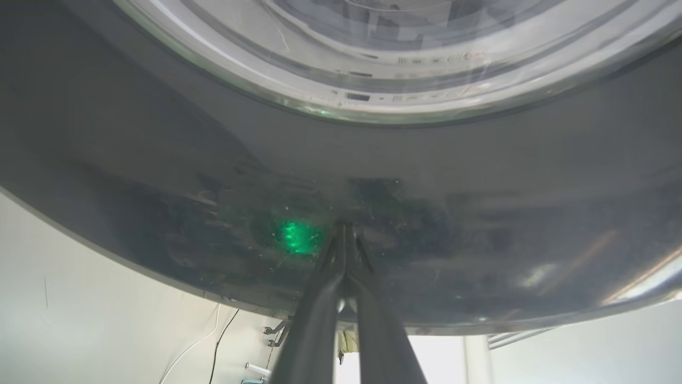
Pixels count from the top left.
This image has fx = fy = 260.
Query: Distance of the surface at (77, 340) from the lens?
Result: The range from the camera to the surface at (77, 340) is 456mm.
